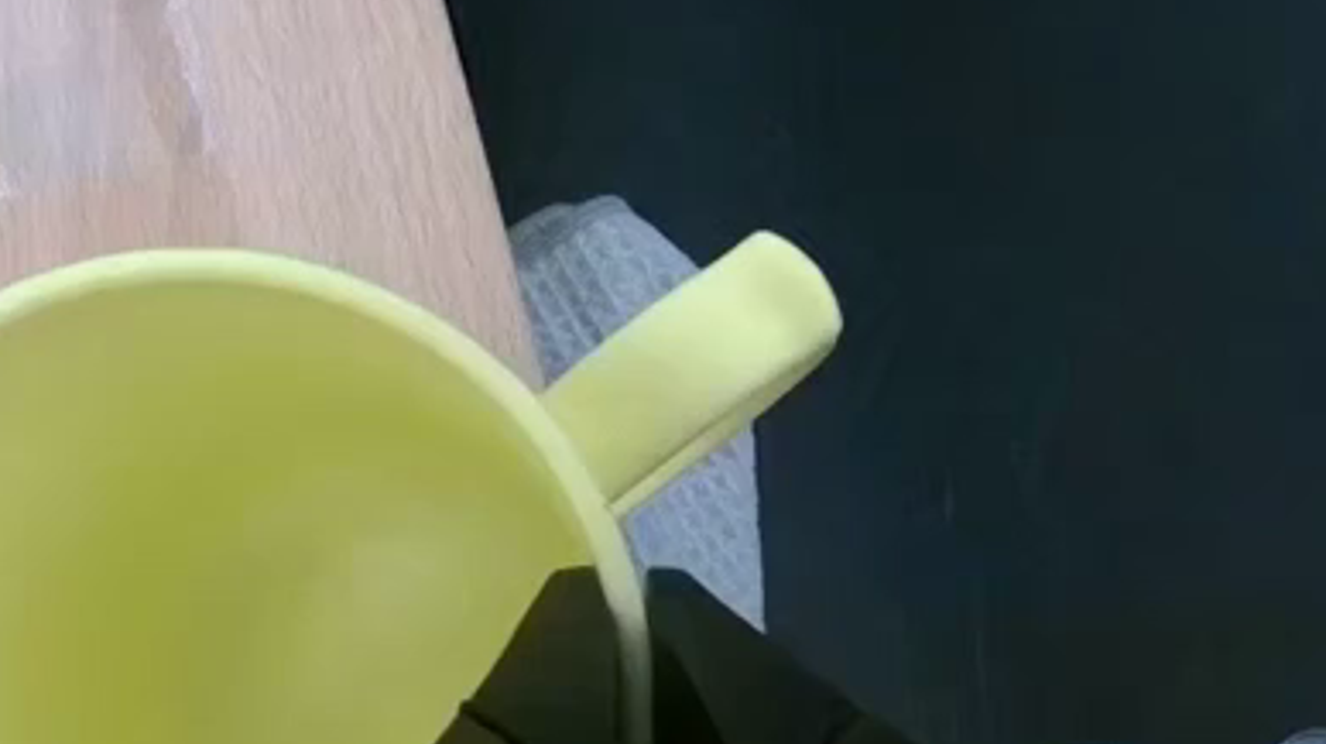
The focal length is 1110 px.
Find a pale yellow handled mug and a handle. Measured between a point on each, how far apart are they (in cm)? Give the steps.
Pale yellow handled mug: at (169, 529), depth ≈ 13.7 cm
Handle: at (728, 341), depth ≈ 11.5 cm
Gap across the image ≈ 6.8 cm
Depth gap = 13.7 - 11.5 = 2.2 cm
Total distance = √(gap across the image² + depth gap²) = √(6.8² + 2.2²) = 7.1 cm
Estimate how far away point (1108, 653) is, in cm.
31.5
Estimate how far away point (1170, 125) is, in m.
0.341
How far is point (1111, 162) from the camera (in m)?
0.341
